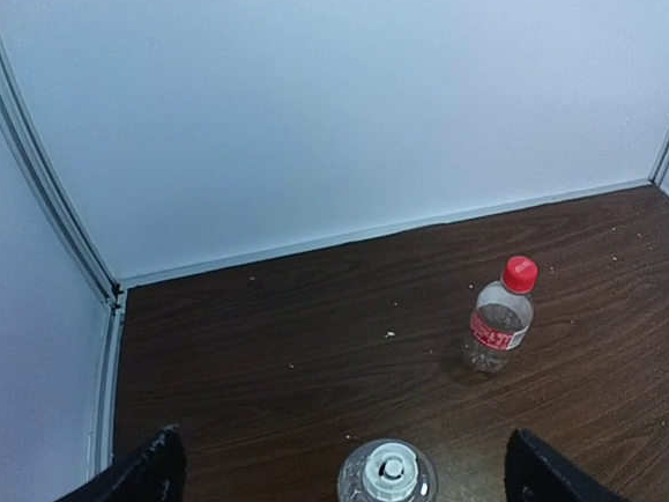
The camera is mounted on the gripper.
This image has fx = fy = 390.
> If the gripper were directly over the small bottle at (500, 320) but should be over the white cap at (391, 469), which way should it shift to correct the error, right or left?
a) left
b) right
a
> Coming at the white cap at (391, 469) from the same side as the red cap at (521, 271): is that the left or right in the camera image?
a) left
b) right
b
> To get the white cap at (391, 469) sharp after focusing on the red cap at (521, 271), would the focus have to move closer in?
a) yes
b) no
a
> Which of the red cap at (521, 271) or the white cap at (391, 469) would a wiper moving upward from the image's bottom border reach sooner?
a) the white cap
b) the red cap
a
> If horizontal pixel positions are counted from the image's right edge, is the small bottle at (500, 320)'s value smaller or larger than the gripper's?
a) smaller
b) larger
a
